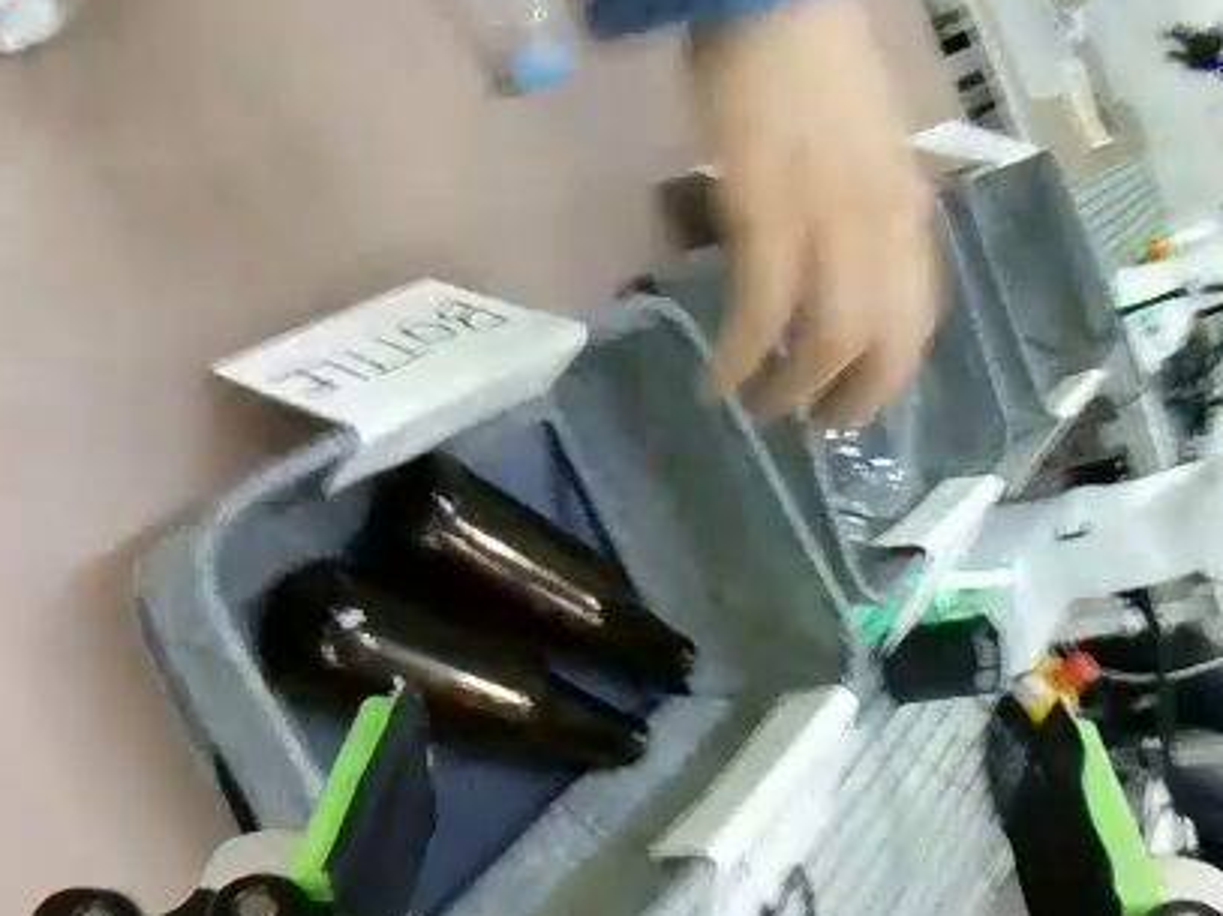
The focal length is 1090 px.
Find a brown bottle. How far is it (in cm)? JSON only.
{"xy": [335, 626], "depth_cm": 39.8}
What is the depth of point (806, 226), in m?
0.366
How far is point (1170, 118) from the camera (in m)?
2.913
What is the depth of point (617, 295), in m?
0.638
